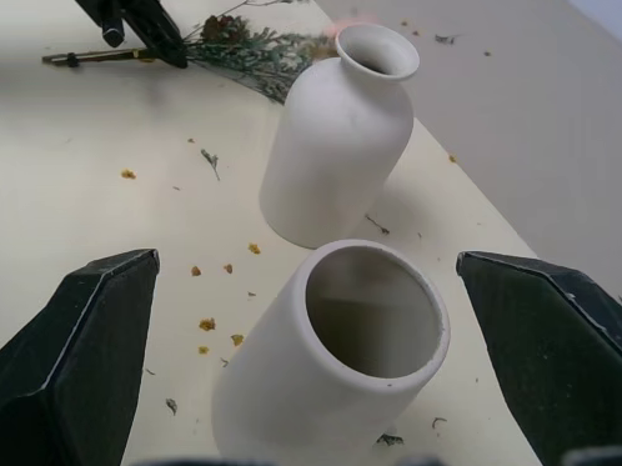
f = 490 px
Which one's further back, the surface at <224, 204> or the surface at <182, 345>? the surface at <224, 204>
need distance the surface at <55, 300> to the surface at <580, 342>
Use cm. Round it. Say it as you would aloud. seven centimetres
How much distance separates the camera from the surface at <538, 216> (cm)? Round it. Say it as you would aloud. forty-four centimetres
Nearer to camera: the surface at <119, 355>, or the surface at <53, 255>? the surface at <119, 355>
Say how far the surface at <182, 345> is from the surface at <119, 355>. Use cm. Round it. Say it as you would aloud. twenty-two centimetres
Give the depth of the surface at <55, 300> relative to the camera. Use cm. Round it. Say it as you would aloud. seven centimetres
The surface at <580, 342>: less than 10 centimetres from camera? yes
